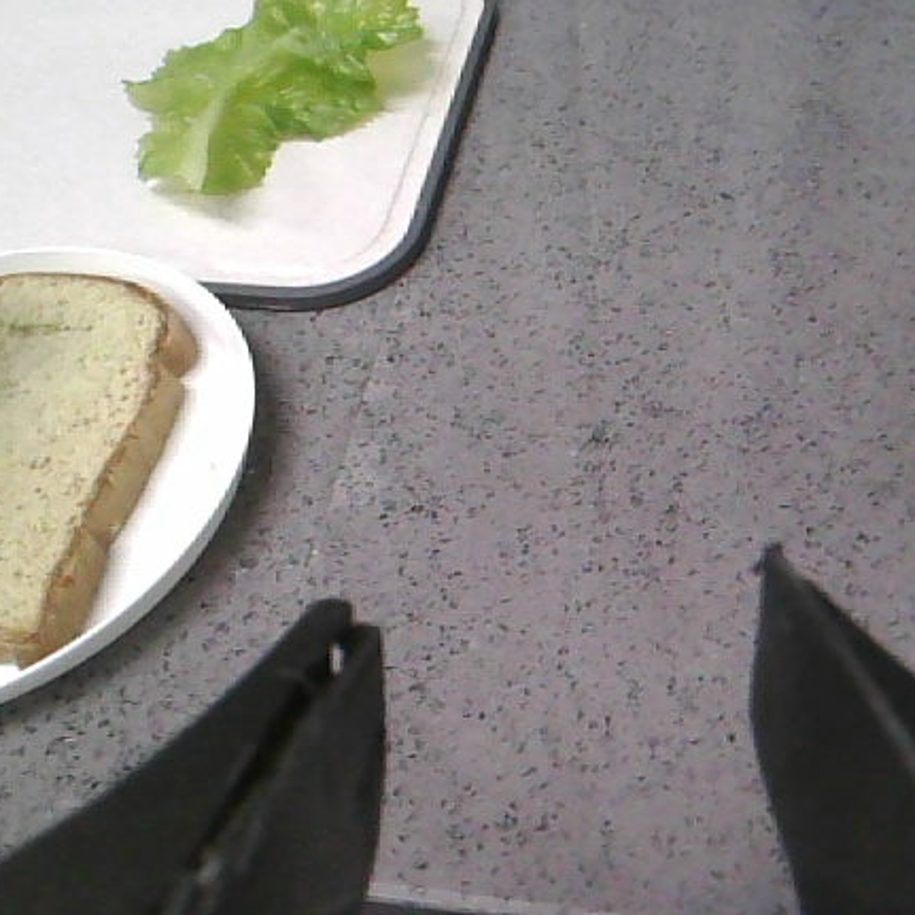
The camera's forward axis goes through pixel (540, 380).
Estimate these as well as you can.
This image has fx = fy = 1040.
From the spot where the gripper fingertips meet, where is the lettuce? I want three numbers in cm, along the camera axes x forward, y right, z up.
(33.8, -11.5, 16.3)
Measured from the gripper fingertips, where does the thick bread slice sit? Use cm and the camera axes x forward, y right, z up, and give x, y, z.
(22.0, -16.8, 2.8)
